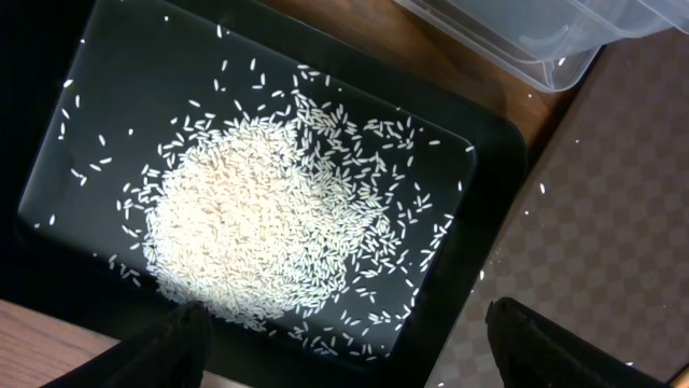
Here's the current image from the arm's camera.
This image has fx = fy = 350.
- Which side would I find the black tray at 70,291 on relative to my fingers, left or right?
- left
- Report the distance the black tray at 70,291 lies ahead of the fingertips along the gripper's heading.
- 3.2 in
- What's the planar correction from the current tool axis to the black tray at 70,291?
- left by 6.2 in; down by 2.5 in
